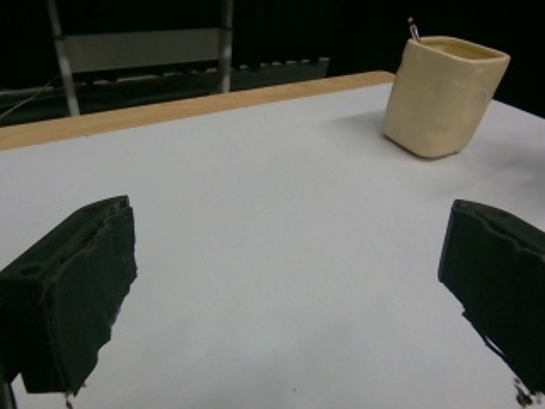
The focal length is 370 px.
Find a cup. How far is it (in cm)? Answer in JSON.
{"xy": [450, 72], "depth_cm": 35.4}
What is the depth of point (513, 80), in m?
0.900
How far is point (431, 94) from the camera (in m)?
0.375
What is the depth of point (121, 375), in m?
0.192
